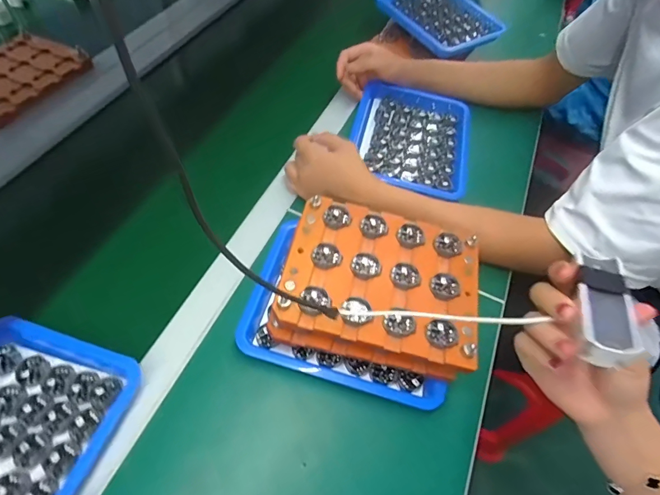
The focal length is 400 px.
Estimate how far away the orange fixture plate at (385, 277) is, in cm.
40.5
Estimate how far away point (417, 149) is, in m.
0.586
